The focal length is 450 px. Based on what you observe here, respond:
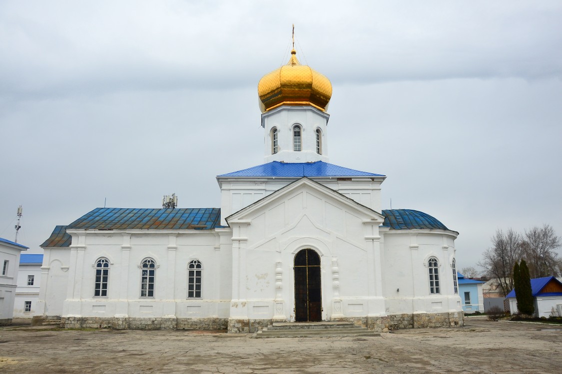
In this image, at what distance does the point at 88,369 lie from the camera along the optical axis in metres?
9.23

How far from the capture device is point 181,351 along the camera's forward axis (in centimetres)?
1221

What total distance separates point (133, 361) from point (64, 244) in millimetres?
17424

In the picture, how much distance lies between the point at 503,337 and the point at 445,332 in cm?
276

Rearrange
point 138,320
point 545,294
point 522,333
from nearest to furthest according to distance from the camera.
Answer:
point 522,333
point 138,320
point 545,294

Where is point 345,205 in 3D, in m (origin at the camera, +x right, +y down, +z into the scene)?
(2.83, 0.83, 19.80)

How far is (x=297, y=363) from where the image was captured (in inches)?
384

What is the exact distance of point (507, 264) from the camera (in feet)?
157

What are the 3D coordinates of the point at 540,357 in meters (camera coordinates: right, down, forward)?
(6.08, 4.00, 10.54)

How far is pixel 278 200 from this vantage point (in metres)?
19.8

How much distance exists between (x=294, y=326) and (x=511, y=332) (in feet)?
28.2

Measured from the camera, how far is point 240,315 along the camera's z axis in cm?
1845

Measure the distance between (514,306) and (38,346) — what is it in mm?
28214

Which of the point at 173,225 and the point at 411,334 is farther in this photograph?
the point at 173,225

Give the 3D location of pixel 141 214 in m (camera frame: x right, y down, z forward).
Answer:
(-7.47, 1.50, 24.14)

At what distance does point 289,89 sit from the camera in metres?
25.4

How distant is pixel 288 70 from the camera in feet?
83.1

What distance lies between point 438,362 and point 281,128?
57.6 ft

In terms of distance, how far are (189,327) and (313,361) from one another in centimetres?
1245

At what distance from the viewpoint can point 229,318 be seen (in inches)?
729

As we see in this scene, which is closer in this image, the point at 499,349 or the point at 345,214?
the point at 499,349

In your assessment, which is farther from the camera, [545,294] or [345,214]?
[545,294]

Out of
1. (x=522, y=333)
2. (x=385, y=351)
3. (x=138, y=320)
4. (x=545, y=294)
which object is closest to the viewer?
(x=385, y=351)
